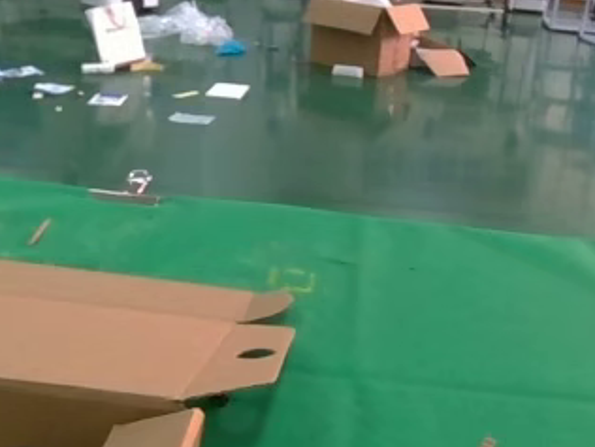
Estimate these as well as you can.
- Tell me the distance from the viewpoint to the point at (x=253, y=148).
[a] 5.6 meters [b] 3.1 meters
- b
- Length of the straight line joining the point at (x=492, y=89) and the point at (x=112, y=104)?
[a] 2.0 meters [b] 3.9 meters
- a
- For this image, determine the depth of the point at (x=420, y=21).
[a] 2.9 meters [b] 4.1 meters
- b
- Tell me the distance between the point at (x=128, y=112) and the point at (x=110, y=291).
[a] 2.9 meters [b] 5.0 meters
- a
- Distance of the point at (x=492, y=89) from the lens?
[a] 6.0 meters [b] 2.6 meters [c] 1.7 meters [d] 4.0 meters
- d
